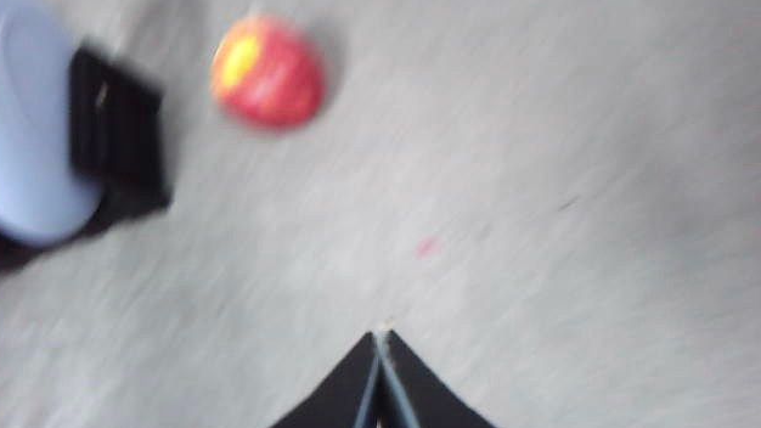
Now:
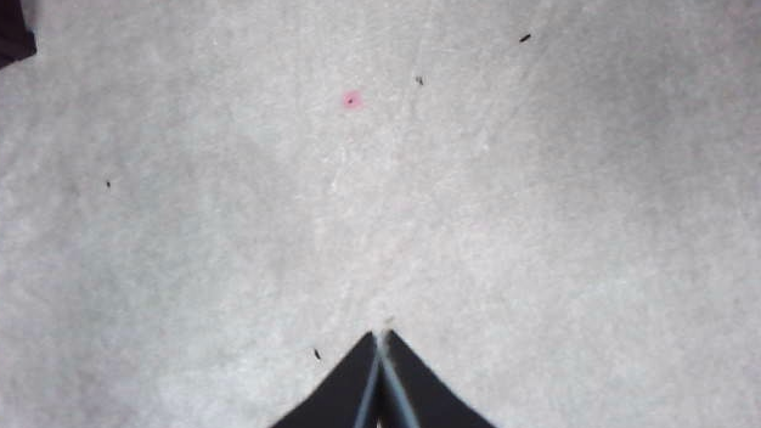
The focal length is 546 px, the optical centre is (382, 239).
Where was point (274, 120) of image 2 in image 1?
[360, 262]
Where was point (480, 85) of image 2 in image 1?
[533, 237]
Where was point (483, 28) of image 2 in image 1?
[534, 193]
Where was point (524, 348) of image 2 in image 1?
out of view
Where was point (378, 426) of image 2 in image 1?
on the gripper
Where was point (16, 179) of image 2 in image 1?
[141, 306]
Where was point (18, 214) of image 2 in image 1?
[138, 336]
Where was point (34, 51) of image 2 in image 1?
[171, 204]
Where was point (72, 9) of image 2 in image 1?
[205, 175]
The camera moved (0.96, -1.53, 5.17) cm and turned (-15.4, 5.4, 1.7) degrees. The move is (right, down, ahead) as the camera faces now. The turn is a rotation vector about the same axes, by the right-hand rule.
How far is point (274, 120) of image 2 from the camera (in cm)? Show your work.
Same point in image 1: (360, 262)
Lens distortion: small
Corrected for the turn = (360, 262) rotated by (15.4, -5.4, -1.7) degrees = (305, 114)
Parallax in x = 305 - 274 = 31 px
Pixels from centre = 305 - 382 = -77 px
Depth = (focal length * move right - pixels from centre * move ahead) / parallax = (546 * 0.96 - (-77) * 5.17) / 31 = (524.16 - (-398.09)) / 31 = 922.25 / 31 = 29.8 cm
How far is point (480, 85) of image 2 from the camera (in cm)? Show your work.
Same point in image 1: (533, 237)
Lens distortion: small
Corrected for the turn = (533, 237) rotated by (15.4, -5.4, -1.7) degrees = (481, 84)
Parallax in x = 481 - 480 = 1 px, too small to triangulate
Depth by eye ≈ 26.5 cm
